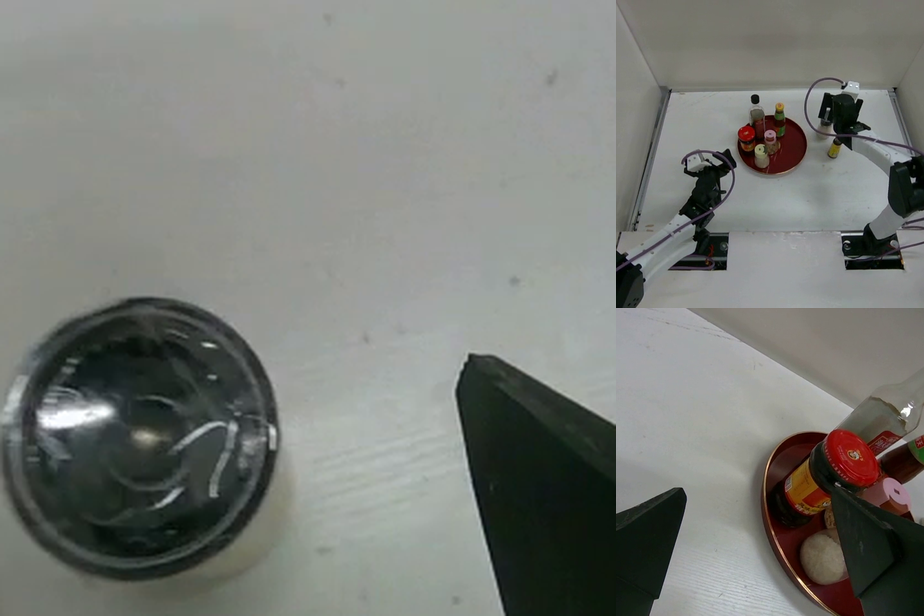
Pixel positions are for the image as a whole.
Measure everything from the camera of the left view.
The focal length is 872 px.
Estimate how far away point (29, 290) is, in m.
0.344
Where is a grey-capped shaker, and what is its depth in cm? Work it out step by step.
Pixel: (147, 434)
Edges: (139, 299), (139, 580)
Size in pixels = 580 − 299 = 281 px
Actual size ≈ 6.2 cm
Distance = focal length × actual size ÷ size in pixels = 872 × 6.2 ÷ 281 = 19.2 cm
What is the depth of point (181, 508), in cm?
18.6
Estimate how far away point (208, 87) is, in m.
0.369
